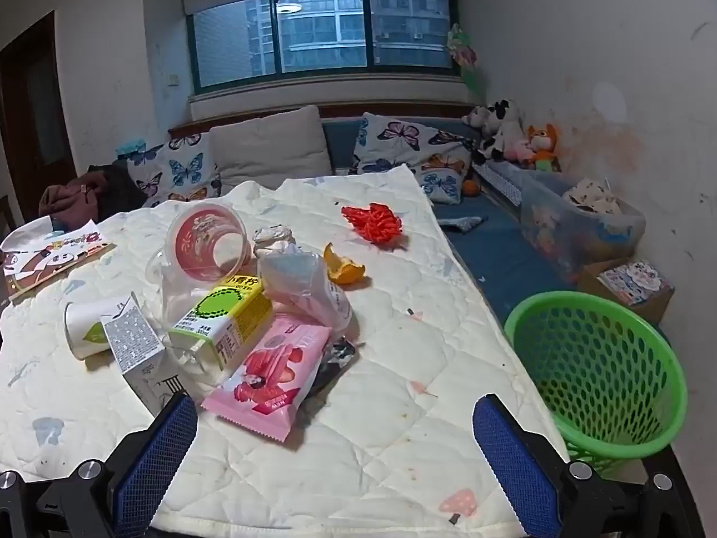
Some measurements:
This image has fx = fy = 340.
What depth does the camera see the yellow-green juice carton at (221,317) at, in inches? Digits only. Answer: 11.4
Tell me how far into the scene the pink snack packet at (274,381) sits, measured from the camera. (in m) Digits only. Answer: 0.246
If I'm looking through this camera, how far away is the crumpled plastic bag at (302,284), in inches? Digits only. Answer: 11.5
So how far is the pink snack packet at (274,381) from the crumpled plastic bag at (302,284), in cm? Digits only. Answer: 8.9
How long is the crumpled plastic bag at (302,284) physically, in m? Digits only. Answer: 0.098
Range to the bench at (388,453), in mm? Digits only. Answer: 221
